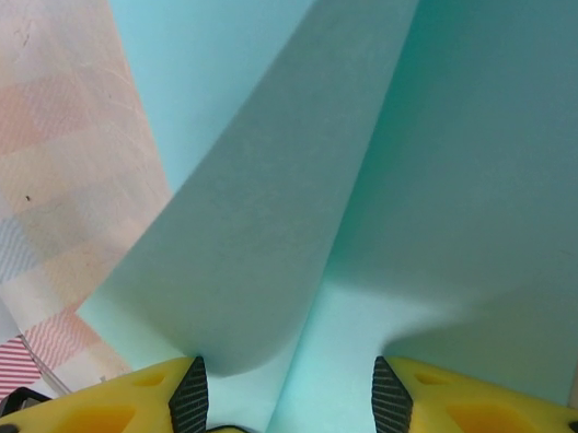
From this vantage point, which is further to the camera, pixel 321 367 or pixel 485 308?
pixel 321 367

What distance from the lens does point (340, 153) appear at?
6.8 centimetres

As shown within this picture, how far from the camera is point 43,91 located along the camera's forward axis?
15.1 cm

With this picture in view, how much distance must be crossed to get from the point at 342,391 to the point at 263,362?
0.023 metres

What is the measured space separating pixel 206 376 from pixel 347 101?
2.64 inches

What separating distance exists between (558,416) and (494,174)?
39 mm

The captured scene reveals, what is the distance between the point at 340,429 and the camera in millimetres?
117

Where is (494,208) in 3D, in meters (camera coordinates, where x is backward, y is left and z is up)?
(-0.060, -0.029, 0.001)

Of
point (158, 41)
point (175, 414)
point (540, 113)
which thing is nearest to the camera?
point (540, 113)

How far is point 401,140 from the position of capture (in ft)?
0.215

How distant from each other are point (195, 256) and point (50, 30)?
0.308ft

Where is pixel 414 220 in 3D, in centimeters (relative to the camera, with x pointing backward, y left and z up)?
(-7.0, -2.0, -0.1)

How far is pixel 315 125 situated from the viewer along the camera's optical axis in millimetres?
66

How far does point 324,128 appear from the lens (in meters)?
0.066

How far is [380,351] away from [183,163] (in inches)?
2.58

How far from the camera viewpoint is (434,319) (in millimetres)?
77

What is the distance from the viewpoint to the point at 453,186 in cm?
6.3

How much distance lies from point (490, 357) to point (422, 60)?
0.050 metres

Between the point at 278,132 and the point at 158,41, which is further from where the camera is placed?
the point at 158,41

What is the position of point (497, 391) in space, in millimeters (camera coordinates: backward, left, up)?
(-72, -35, -30)

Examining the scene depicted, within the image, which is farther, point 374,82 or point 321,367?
point 321,367

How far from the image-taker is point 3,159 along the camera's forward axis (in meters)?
0.232

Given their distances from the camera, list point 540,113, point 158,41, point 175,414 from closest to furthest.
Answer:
1. point 540,113
2. point 175,414
3. point 158,41
